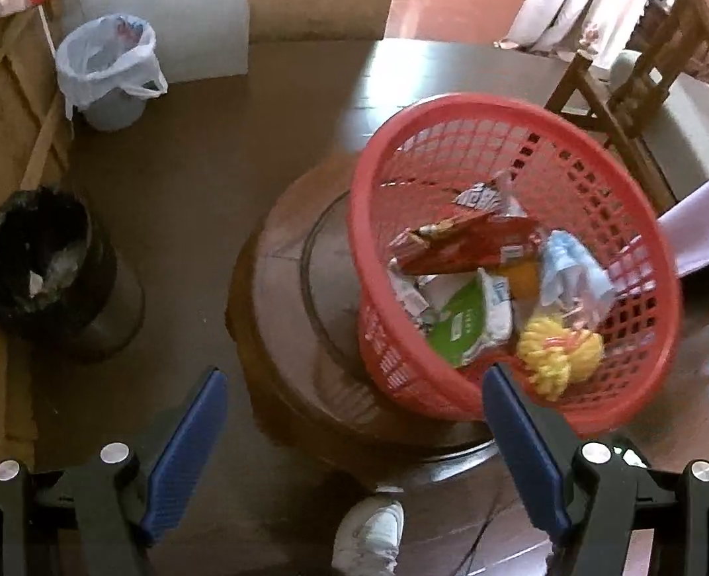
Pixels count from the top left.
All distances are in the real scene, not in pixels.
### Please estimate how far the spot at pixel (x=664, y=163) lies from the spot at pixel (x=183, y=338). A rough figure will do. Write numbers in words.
eight hundred seventy-one millimetres

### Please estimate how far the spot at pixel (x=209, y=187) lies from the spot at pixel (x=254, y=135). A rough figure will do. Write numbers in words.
one hundred eighty-six millimetres

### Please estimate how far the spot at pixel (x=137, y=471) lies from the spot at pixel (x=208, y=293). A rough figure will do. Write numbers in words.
seven hundred fifteen millimetres

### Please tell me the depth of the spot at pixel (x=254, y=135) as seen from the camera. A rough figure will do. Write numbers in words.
nine hundred twenty-one millimetres

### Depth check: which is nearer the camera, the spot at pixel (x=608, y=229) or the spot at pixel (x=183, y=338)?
the spot at pixel (x=608, y=229)

